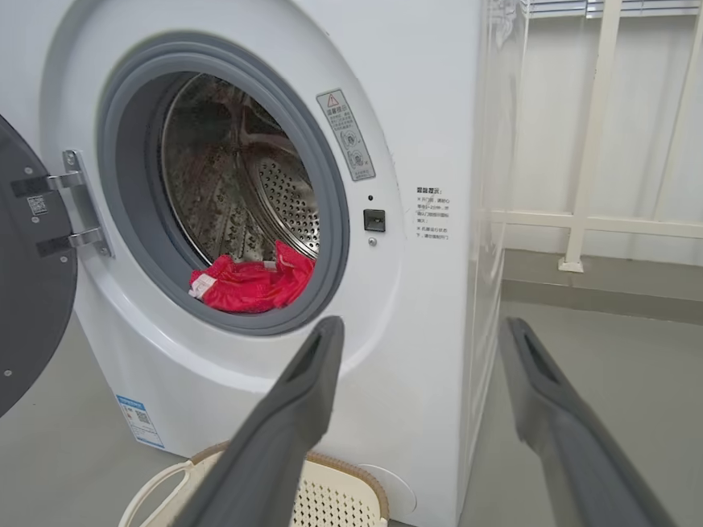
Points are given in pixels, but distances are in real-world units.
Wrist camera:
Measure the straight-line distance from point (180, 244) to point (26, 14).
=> 0.294 m
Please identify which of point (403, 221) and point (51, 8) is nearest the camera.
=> point (403, 221)
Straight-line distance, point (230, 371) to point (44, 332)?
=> 0.219 m
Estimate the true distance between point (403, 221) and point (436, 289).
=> 0.070 m
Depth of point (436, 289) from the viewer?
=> 0.358 m
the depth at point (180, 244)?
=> 0.581 m
